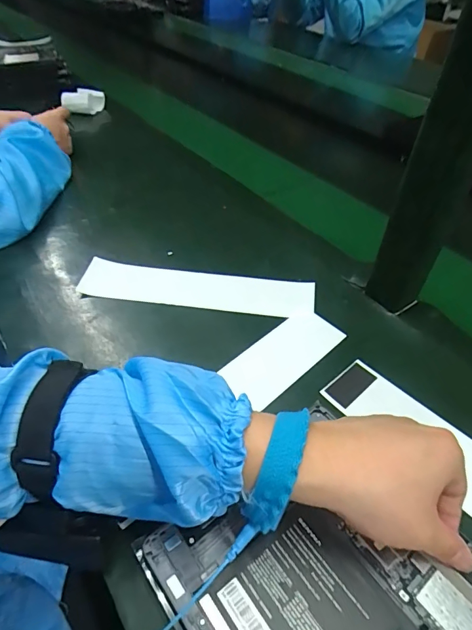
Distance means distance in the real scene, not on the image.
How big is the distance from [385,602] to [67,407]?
0.220 meters

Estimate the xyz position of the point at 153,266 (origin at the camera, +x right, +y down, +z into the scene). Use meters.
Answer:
(-0.101, -0.059, 0.497)

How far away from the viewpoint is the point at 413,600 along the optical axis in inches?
9.63

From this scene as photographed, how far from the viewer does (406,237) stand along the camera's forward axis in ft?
1.249

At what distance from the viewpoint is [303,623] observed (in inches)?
9.27

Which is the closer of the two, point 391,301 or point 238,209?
point 391,301

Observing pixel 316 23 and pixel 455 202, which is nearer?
pixel 455 202

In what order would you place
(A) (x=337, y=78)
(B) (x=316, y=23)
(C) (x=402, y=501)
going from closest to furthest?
(C) (x=402, y=501) < (A) (x=337, y=78) < (B) (x=316, y=23)

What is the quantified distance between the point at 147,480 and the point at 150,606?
0.108 metres

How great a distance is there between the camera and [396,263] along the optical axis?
403mm

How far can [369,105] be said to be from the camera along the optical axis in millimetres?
1337

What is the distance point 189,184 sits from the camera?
647 millimetres

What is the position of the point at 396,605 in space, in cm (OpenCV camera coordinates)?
(9.5, 17.2, 24.3)

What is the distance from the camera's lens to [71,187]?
2.118 feet

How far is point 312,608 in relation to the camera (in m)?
0.240

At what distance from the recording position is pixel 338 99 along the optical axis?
50.88 inches

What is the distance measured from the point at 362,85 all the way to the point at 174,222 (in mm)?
1022

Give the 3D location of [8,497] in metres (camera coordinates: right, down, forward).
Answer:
(-0.132, 0.106, 0.238)

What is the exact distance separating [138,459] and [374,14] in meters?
1.624

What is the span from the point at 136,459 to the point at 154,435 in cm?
2.5

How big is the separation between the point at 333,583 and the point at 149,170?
62.4cm

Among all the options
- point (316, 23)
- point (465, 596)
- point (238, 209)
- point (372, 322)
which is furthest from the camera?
point (316, 23)

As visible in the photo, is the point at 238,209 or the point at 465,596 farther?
the point at 238,209
